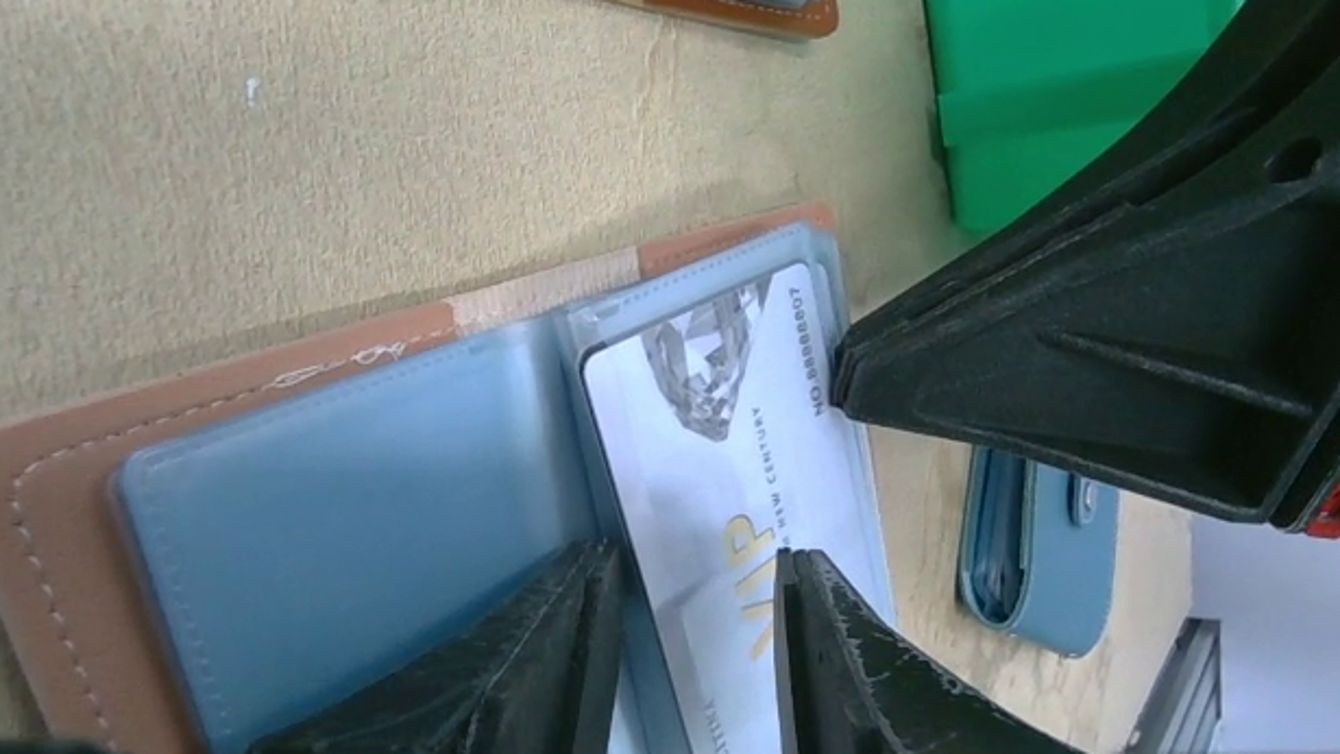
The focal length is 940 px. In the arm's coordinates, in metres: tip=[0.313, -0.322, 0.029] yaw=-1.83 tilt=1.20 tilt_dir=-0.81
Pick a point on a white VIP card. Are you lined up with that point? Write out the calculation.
White VIP card: at (733, 452)
Spot straight below the gripper: (694, 565)
Offset right in the picture ≈ 0.003 m
Offset up in the picture ≈ 0.018 m
Picture right, in the arm's axes = (cos(yaw), sin(yaw)) = (cos(-1.83), sin(-1.83)) = (-0.256, -0.967)
Picture up, in the arm's axes = (-sin(yaw), cos(yaw)) = (0.967, -0.256)
Move = offset right * picture right + offset up * picture up = 0.003 * (-0.256, -0.967) + 0.018 * (0.967, -0.256) = (0.017, -0.008) m
Goal = tip + move = (0.313, -0.322) + (0.017, -0.008) = (0.330, -0.330) m
Distance to move = sqrt(0.017^2 + (-0.008)^2) = 0.019 m
Lined up (within 0.02 m)? 0.019 < 0.02, so yes
